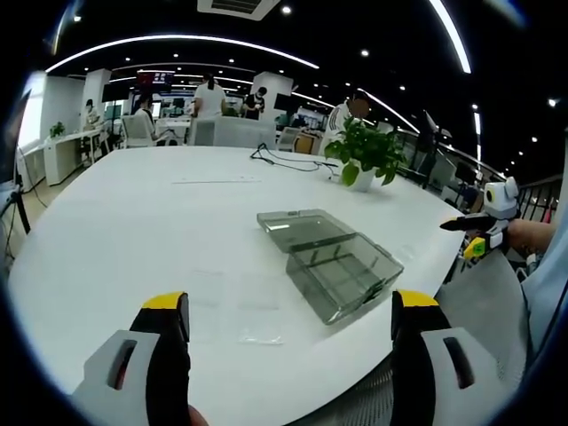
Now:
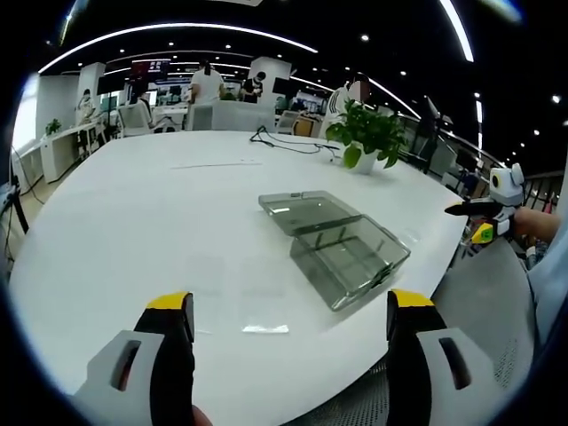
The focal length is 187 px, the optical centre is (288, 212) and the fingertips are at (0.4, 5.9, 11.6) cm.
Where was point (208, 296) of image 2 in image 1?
[205, 307]
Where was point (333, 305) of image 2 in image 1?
[326, 319]
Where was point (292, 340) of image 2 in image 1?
[286, 351]
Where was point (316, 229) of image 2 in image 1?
[312, 246]
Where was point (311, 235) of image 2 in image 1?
[305, 253]
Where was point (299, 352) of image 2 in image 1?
[292, 363]
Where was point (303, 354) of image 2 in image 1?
[296, 364]
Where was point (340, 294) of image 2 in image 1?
[332, 309]
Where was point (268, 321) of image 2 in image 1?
[264, 333]
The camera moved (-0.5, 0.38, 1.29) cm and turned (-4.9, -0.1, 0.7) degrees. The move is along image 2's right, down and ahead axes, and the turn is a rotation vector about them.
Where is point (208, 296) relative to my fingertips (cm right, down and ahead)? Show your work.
Same point in image 1: (205, 307)
Lens distortion: too large to triangulate
Depth by eye ≈ 18.1 cm
Right of the camera ≈ -9.0 cm
Down from the camera ≈ 9.5 cm
From the fingertips = (right, down, depth) − fingertips = (-9.0, 9.5, 18.1) − (0.4, 5.9, 11.6) = (-9.4, 3.6, 6.5) cm
Between the fingers? no
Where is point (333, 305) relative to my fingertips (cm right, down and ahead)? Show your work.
Same point in image 1: (326, 319)
Lens distortion: too large to triangulate
Depth by eye ≈ 20.1 cm
Right of the camera ≈ 5.4 cm
Down from the camera ≈ 11.3 cm
From the fingertips = (right, down, depth) − fingertips = (5.4, 11.3, 20.1) − (0.4, 5.9, 11.6) = (5.0, 5.4, 8.5) cm
Between the fingers? no
